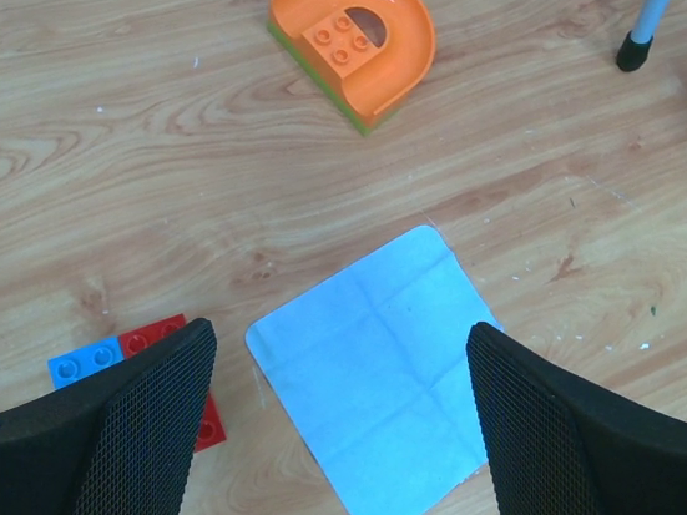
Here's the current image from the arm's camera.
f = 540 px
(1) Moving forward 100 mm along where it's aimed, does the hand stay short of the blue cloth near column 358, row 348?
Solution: no
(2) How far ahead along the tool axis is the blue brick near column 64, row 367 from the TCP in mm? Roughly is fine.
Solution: 35 mm
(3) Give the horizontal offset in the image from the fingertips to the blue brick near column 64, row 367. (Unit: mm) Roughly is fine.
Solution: left 125 mm
